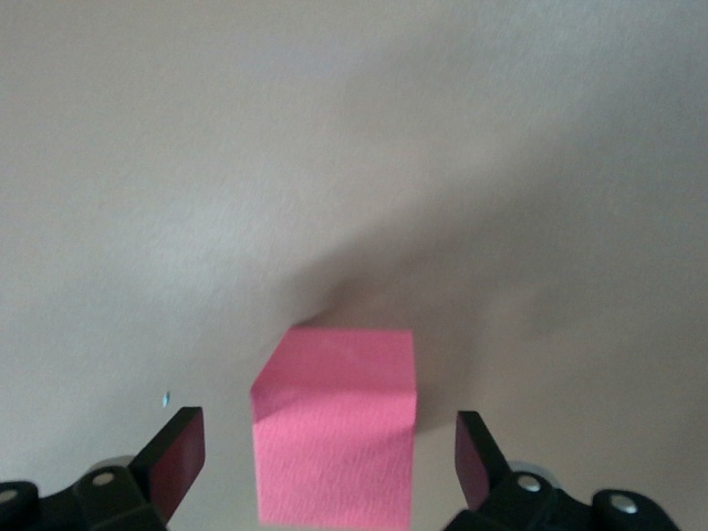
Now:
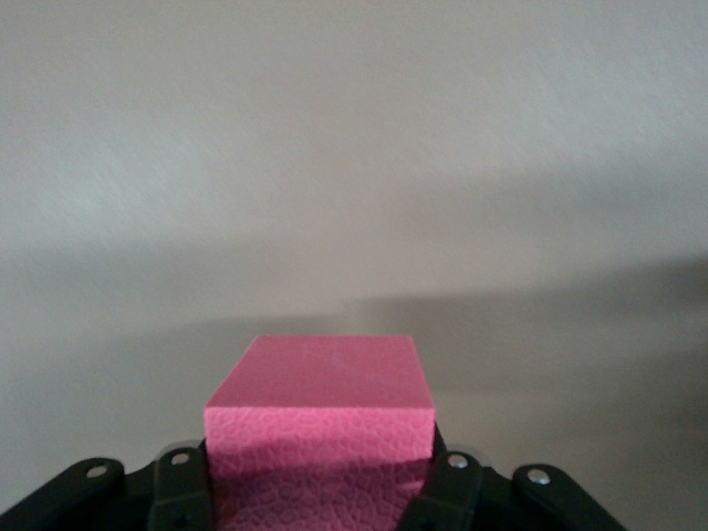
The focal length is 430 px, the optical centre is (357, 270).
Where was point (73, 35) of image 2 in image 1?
[270, 166]
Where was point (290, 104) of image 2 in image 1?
[547, 130]
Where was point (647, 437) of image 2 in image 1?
out of view
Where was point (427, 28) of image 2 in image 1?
out of view
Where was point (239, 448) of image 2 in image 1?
moved
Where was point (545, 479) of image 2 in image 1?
on the gripper
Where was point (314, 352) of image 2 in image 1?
moved
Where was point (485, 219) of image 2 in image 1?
out of view
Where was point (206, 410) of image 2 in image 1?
moved
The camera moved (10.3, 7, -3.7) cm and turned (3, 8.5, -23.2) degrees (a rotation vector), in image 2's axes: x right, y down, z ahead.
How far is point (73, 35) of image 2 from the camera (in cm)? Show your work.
Same point in image 1: (270, 166)
Lens distortion: small
With the camera's turn undone = (270, 166) rotated by (-3, -8.5, 23.2) degrees = (250, 147)
Disparity in x = 250 - 73 = 177 px
Pixels from centre = 250 - 357 = -107 px
Depth = (focal length * move right - pixels from centre * move ahead) / disparity = (430 * 10.3 - (-107) * (-3.7)) / 177 = (4429 - 395.9) / 177 = 4033.1 / 177 = 22.8 cm
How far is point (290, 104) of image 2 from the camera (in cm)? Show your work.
Same point in image 1: (547, 130)
Lens distortion: small
With the camera's turn undone = (547, 130) rotated by (-3, -8.5, 23.2) degrees = (507, 229)
Disparity in x = 507 - 290 = 217 px
Pixels from centre = 507 - 357 = 150 px
Depth = (focal length * move right - pixels from centre * move ahead) / disparity = (430 * 10.3 - 150 * (-3.7)) / 217 = (4429 - (-555)) / 217 = 4984 / 217 = 23.0 cm
